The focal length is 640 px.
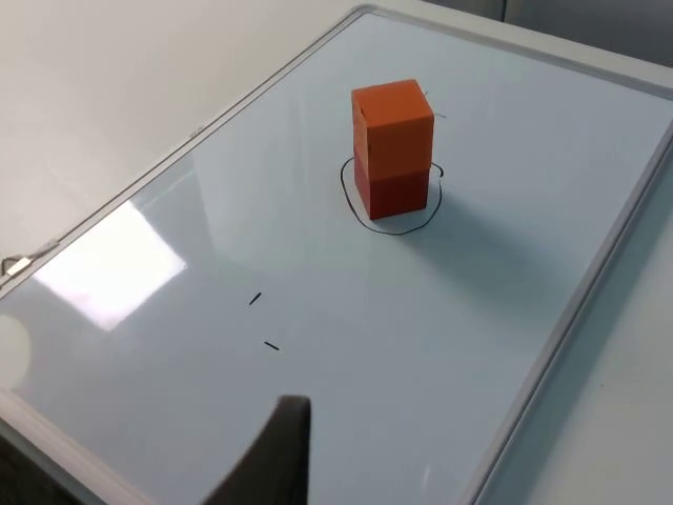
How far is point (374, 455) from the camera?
0.400m

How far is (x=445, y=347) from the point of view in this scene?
1.471 ft

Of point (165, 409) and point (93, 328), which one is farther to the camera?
point (93, 328)

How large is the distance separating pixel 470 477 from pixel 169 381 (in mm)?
207

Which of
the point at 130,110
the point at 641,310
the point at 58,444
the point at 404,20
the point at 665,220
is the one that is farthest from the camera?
the point at 404,20

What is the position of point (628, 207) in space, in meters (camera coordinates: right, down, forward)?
(0.238, -0.051, 0.527)

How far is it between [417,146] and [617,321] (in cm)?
19.0

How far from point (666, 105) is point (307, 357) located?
43.3 cm

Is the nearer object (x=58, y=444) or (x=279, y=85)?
(x=58, y=444)

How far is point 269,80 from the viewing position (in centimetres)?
68.4

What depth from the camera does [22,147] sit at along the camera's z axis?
635 millimetres

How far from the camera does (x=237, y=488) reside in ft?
0.277

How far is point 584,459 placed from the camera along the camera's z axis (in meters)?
0.396

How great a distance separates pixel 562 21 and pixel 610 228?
37.7 cm

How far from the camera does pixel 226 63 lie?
2.359 ft

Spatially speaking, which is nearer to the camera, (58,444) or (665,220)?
(58,444)

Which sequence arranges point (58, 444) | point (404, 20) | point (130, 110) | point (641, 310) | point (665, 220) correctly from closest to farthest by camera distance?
point (58, 444) → point (641, 310) → point (665, 220) → point (130, 110) → point (404, 20)

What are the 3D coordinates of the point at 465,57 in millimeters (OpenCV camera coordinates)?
(138, -228, 688)

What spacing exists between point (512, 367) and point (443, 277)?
0.089 meters

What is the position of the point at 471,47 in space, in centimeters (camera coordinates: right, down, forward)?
(14.7, -24.2, 69.9)

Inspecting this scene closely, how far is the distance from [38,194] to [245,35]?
0.314 metres

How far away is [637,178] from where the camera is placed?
0.550 m

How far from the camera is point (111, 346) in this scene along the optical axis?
46.3cm
